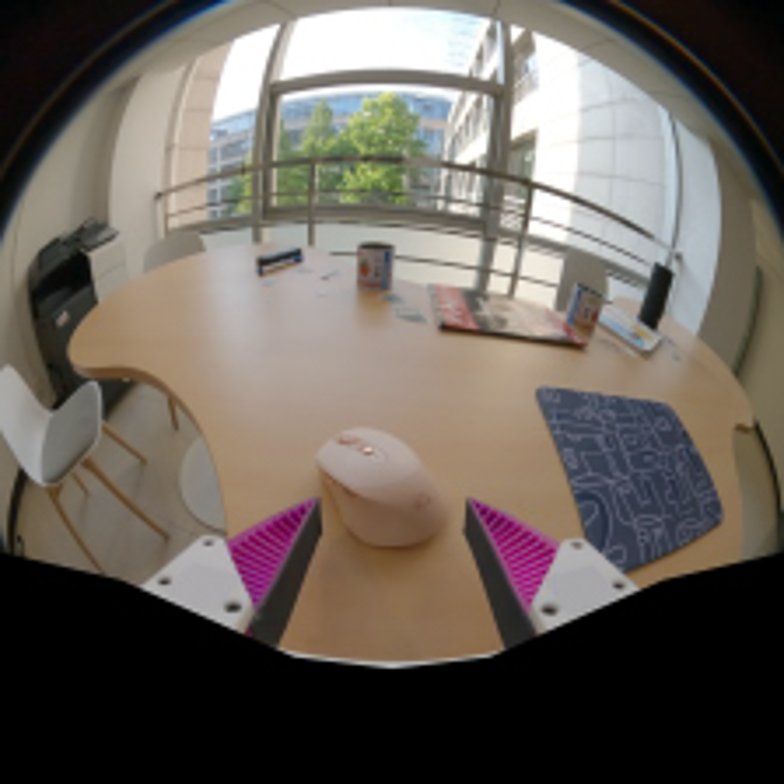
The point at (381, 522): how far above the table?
It's 0.025 metres up.

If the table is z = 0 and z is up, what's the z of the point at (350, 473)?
Its height is 0.039 metres.

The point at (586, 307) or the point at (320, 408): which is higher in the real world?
The point at (586, 307) is higher.

